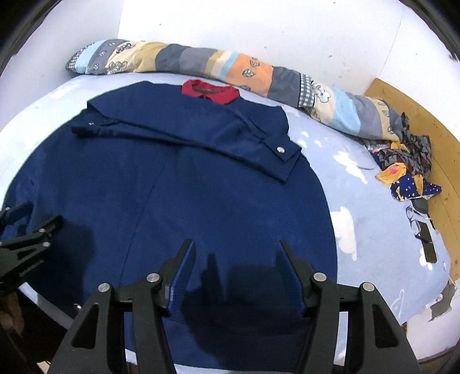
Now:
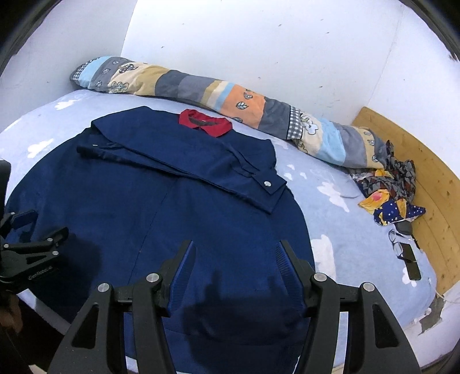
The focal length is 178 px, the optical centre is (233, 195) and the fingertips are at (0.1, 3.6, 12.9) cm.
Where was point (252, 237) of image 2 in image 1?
[265, 207]
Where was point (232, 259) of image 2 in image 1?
[243, 234]
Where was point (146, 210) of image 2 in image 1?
[144, 183]
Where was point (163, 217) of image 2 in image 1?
[162, 189]
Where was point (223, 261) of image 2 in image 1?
[232, 237]
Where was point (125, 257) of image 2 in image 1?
[120, 237]
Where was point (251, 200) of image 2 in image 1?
[263, 168]
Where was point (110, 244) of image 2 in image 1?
[104, 225]
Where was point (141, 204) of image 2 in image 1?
[138, 178]
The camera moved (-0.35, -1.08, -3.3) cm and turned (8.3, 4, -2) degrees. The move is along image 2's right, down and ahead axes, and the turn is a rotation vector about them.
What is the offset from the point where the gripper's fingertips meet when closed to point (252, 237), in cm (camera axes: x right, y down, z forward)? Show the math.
Match in image 1: (265, 207)
Lens distortion: small
Corrected for the turn = (265, 207) rotated by (-8.3, -4, 2) degrees = (252, 234)
Disparity in y = 234 - 237 = -3 px, too small to triangulate
Estimated depth ≈ 25.9 cm
Right of the camera ≈ 2.9 cm
Down from the camera ≈ 6.3 cm
Offset = (right, down, depth) - fingertips = (2.9, 6.3, 25.9) - (0.1, 3.6, 12.9) = (2.8, 2.7, 13.0) cm
Between the fingers? no
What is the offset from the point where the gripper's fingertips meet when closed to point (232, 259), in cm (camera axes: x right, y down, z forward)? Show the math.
Match in image 1: (243, 234)
Lens distortion: small
Corrected for the turn = (243, 234) rotated by (-8.3, -4, 2) degrees = (229, 262)
Disparity in x = 229 - 232 = -3 px, too small to triangulate
Estimated depth ≈ 22.2 cm
Right of the camera ≈ -0.1 cm
Down from the camera ≈ 8.4 cm
Offset = (right, down, depth) - fingertips = (-0.1, 8.4, 22.2) - (0.1, 3.6, 12.9) = (-0.2, 4.8, 9.3) cm
Between the fingers? no
